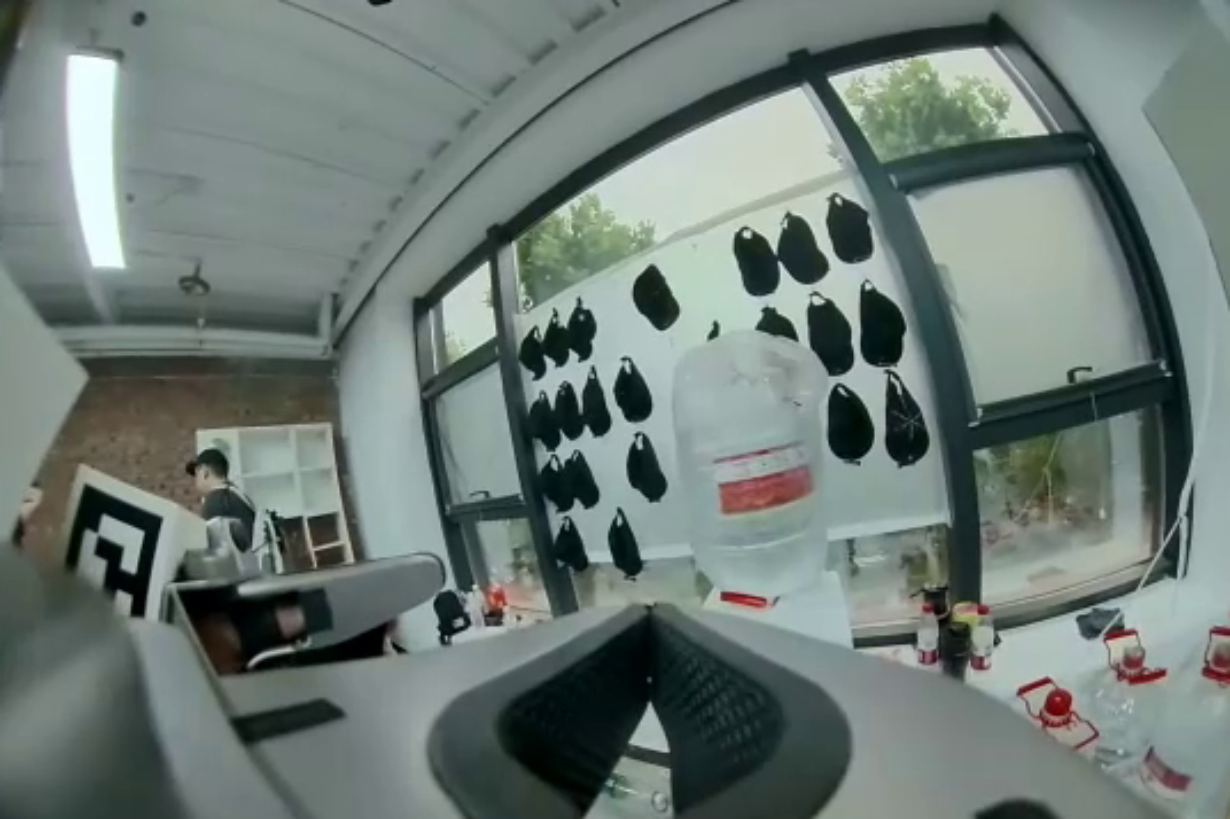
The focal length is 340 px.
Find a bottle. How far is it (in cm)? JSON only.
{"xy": [746, 391], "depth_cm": 55.4}
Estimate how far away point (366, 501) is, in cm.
213.5
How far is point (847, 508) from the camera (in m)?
1.045
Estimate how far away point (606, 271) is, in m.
1.392
